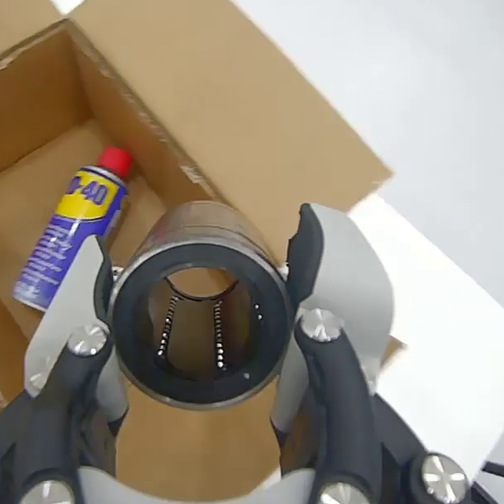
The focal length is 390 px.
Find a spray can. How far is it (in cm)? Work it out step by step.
Location: (91, 206)
Endpoints: (36, 307), (121, 149)
Apparent size = √((121 − 36)² + (307 − 149)²) = 179 px
True size ≈ 19.3 cm
Distance from the camera = focal length × true size ÷ apparent size = 390 × 19.3 ÷ 179 = 42.1 cm
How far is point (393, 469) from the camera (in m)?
0.071
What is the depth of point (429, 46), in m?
1.483
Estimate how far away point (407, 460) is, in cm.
7.2
